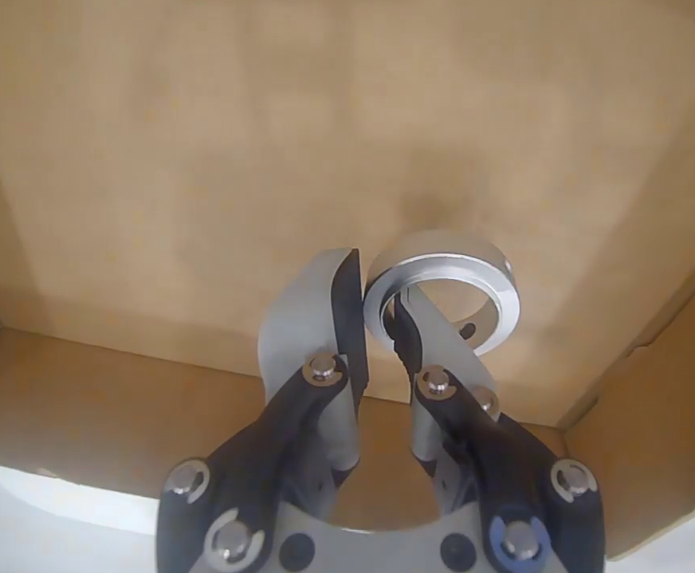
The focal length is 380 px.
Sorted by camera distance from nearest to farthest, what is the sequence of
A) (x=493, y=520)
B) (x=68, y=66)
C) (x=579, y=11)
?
(x=493, y=520) < (x=579, y=11) < (x=68, y=66)

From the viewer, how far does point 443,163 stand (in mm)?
128

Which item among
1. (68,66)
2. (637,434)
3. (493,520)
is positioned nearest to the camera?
(493,520)

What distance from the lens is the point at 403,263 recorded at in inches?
4.57

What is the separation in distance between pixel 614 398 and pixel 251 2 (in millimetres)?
216

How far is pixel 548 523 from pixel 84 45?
0.578 ft

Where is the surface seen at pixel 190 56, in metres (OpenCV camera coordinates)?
(-0.049, -0.071, 0.119)

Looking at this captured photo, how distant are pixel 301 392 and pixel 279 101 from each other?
91 millimetres

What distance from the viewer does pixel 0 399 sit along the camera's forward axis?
170 mm

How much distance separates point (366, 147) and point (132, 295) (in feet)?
0.41

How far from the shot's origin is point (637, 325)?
154 mm

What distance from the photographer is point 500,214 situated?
0.14 m

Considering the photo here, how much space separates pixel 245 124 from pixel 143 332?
0.12m

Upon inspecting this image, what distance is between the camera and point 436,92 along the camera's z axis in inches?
4.56

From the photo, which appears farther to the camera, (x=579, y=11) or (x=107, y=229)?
(x=107, y=229)

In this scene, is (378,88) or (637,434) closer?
(378,88)

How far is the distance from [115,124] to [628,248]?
192 millimetres

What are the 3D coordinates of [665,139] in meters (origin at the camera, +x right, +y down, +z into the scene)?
(0.104, -0.049, 0.112)

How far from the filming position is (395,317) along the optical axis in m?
0.13

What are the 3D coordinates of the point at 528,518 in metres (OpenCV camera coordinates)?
(0.030, 0.038, 0.059)

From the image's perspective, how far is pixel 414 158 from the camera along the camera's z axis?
129 mm

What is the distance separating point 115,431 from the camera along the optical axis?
16.8 cm

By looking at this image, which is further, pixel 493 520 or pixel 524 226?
pixel 524 226
